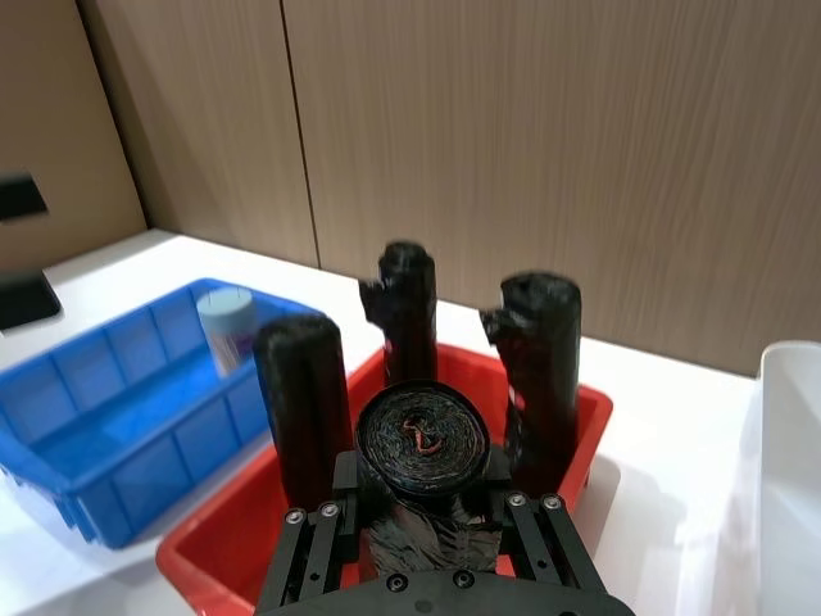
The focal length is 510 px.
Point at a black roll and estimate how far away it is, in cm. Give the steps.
Position in the image: (422, 493)
Endpoints: (359, 481), (484, 473)
Span in the image = √((484 - 359)² + (481 - 473)²) = 125 px
Actual span ≈ 3.4 cm
Depth = focal length · actual span / span in the image = 510 · 3.4 / 125 = 13.9 cm
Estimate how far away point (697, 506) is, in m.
0.353
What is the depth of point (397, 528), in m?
0.138
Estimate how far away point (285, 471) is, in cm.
28.9
